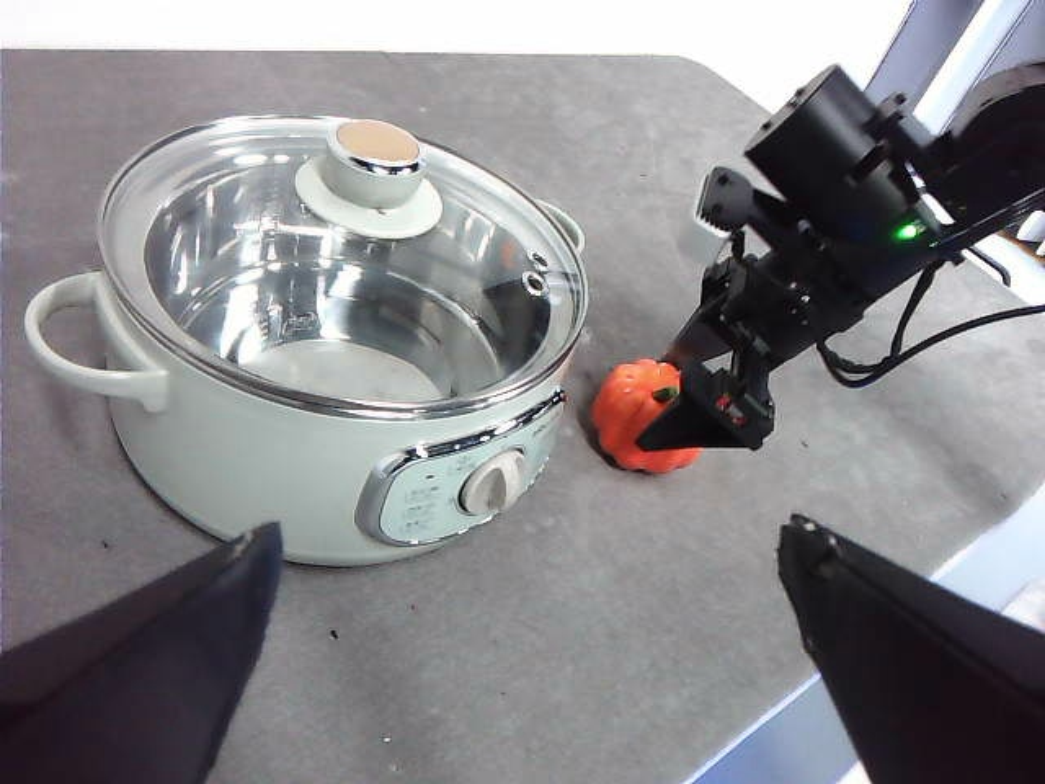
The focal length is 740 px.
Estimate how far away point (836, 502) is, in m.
0.553
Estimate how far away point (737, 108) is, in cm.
110.9
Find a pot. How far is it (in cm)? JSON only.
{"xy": [338, 311], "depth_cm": 49.8}
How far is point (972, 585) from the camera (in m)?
0.538
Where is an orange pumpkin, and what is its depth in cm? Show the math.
Position in the image: (637, 391)
Edges: (627, 364), (656, 473)
Size in pixels = √((656 − 627)² + (473 − 364)²) = 113 px
Real size ≈ 7.8 cm
Depth = focal length × real size ÷ size in pixels = 740 × 7.8 ÷ 113 = 51.1 cm
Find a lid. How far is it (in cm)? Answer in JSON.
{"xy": [433, 302], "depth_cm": 48.9}
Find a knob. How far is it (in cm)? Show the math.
Position in the image: (495, 485)
Edges: (468, 512), (524, 457)
Size in pixels = √((524 − 468)² + (512 − 457)²) = 78 px
Real size ≈ 3.8 cm
Depth = focal length × real size ÷ size in pixels = 740 × 3.8 ÷ 78 = 36.1 cm
